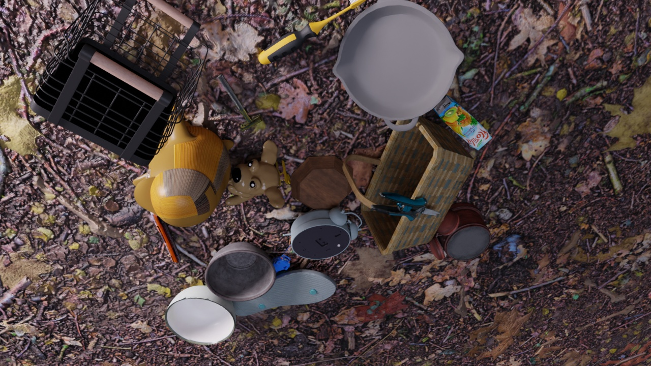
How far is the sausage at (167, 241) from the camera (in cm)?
95.1
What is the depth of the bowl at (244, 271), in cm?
99.0
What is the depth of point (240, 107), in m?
0.796
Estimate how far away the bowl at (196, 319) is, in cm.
103.7
